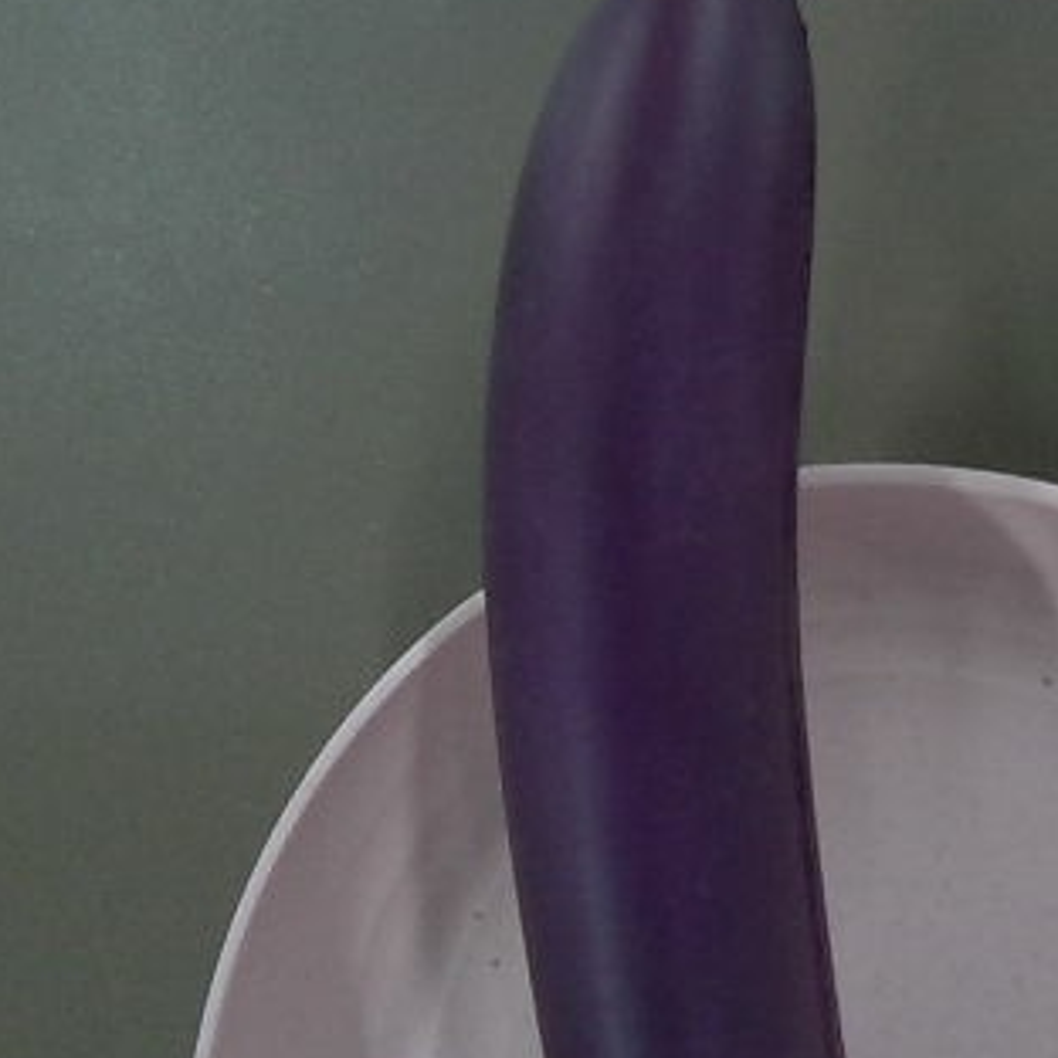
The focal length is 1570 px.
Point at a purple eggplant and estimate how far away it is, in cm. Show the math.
Pixel: (656, 266)
Edge pixels: (491, 606), (795, 591)
Apparent span = sqrt((795 - 491)^2 + (606 - 591)^2) = 304 px
Physical span: about 3.8 cm
Distance from the camera = focal length * physical span / apparent span = 1570 * 3.8 / 304 = 19.6 cm
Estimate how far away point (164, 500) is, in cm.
29.2
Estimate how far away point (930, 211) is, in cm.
25.7
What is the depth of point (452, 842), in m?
0.249
